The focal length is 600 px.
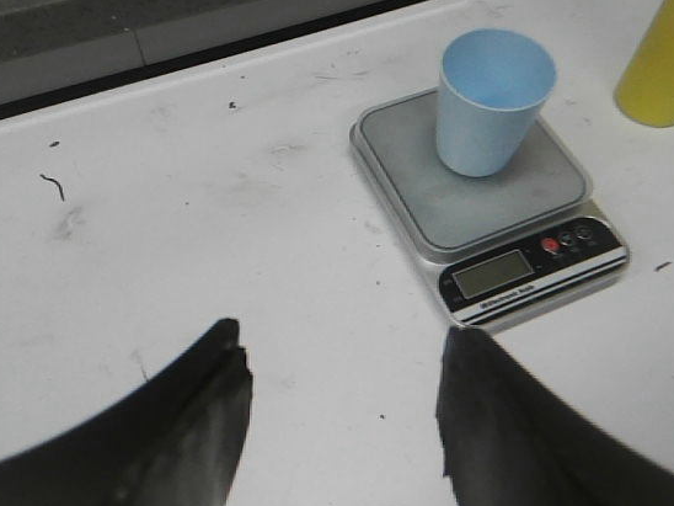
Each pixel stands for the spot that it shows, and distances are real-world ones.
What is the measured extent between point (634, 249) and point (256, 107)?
1.081 ft

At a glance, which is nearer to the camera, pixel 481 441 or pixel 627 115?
pixel 481 441

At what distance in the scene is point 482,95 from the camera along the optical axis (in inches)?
16.89

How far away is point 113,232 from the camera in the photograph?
18.06 inches

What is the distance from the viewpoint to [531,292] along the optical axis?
41.0cm

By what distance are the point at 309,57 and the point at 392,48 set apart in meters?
0.081

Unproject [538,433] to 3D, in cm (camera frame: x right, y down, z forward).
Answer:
(2.7, 2.4, 8.0)

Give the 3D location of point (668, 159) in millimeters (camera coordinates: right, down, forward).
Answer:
(279, -79, 500)

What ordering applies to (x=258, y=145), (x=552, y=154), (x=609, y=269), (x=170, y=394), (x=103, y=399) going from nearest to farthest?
(x=170, y=394) < (x=103, y=399) < (x=609, y=269) < (x=552, y=154) < (x=258, y=145)

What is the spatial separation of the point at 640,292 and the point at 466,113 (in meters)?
0.189

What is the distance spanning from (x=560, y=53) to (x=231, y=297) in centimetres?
38.9

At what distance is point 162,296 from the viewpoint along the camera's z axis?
0.432m

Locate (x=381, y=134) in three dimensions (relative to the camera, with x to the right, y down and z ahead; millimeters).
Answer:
(35, -91, 462)

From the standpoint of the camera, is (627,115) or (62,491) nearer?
(62,491)

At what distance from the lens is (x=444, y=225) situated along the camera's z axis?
420mm

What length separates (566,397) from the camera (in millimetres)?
395

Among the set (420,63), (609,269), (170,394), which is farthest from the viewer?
(420,63)

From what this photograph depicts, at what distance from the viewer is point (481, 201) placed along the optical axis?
43.0cm

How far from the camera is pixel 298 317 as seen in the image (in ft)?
1.388

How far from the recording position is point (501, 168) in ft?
1.432

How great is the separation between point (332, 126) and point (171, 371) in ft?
1.442

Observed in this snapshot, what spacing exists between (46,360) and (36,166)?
0.557 feet

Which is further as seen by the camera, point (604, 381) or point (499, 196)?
point (499, 196)
